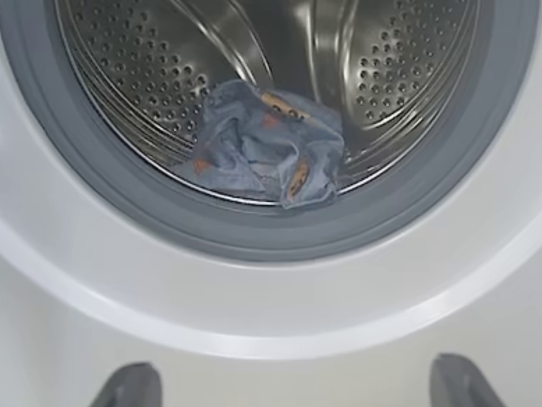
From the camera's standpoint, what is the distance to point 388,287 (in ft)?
1.629

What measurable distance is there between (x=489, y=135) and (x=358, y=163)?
114 mm

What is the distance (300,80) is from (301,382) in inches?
14.05

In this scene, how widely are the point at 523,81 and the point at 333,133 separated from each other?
185 mm

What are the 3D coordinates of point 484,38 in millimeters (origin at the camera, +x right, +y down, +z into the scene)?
(134, -103, 424)

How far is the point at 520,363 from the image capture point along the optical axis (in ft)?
1.663

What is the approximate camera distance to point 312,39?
0.731m

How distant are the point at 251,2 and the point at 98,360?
0.423m

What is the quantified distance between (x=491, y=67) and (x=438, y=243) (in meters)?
0.129

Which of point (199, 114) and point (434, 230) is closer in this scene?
point (434, 230)

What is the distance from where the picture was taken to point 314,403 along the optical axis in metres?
0.524

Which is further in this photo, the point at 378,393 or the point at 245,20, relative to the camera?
the point at 245,20

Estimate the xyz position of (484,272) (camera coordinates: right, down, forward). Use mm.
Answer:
(156, 51, 482)

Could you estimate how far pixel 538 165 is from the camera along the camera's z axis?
0.453 meters

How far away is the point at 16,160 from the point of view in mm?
449

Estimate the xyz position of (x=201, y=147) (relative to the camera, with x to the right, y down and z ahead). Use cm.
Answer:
(-5.8, -4.6, 58.5)

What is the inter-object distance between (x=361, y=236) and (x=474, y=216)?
8.1 centimetres

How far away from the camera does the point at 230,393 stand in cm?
51.8

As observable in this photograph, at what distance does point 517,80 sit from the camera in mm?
429

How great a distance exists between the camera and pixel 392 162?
0.489 metres
